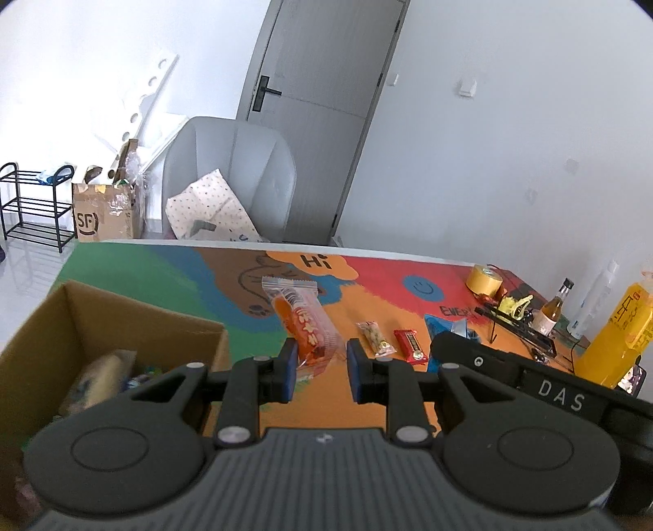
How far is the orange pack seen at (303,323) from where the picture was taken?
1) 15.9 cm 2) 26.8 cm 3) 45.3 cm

1

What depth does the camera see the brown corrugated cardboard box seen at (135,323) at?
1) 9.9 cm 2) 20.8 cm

2

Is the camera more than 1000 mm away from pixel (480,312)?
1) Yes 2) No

2

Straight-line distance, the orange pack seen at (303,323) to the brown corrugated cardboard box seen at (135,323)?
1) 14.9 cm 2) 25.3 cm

1

